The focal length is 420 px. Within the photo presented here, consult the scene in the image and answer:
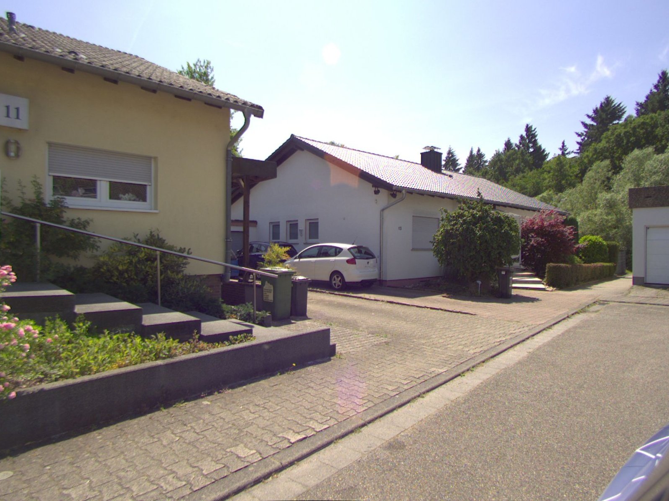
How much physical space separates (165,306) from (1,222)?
8.06 ft

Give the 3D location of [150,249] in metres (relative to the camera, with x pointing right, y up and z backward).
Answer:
(-3.08, 0.03, -6.80)

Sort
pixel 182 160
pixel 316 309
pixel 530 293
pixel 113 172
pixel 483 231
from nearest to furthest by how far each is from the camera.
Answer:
pixel 113 172 → pixel 182 160 → pixel 316 309 → pixel 483 231 → pixel 530 293

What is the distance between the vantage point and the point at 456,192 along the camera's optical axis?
17.2 metres

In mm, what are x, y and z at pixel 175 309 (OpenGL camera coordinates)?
(-2095, -742, -5379)

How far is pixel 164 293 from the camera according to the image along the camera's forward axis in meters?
6.60

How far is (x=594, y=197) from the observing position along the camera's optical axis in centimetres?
5617

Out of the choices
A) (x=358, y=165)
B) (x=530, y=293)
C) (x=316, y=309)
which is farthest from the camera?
(x=358, y=165)

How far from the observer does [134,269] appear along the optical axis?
6373 mm

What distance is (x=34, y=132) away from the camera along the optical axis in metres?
6.04

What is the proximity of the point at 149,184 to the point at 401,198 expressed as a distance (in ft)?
31.6

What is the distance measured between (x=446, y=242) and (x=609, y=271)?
15032 mm

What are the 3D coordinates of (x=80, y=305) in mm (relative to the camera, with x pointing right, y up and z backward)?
(-2807, -584, -4465)

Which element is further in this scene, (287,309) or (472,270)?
(472,270)

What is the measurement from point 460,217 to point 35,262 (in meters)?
11.6

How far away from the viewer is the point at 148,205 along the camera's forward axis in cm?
745

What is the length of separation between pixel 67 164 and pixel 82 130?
58 cm

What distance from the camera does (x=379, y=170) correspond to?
54.3 ft

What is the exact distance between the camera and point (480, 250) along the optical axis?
518 inches

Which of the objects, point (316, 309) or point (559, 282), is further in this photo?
point (559, 282)

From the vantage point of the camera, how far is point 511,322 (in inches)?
345

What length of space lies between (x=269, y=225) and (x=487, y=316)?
13.9 m

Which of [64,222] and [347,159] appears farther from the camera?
[347,159]
